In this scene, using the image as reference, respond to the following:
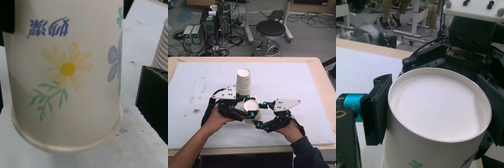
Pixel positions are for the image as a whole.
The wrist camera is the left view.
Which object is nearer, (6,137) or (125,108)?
(6,137)

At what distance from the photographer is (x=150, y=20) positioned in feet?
1.533

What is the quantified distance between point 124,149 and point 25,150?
0.104 m

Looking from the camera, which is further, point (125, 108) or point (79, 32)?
point (125, 108)

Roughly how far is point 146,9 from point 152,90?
484 millimetres

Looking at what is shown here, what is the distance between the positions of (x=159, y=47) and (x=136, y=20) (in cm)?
28.4

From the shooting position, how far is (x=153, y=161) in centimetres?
19.1

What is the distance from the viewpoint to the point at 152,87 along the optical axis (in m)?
0.103

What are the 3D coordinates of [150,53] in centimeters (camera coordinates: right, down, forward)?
(11.5, -5.4, 35.2)

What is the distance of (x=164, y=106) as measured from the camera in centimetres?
9.4

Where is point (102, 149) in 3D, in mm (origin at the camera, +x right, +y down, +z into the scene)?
(18, 68, 197)

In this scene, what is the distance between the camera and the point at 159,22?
0.458 m

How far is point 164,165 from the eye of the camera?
18.8cm

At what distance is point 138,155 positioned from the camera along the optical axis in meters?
0.194

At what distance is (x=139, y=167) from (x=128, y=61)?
0.188 m

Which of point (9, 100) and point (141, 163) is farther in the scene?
point (9, 100)

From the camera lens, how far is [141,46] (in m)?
0.370
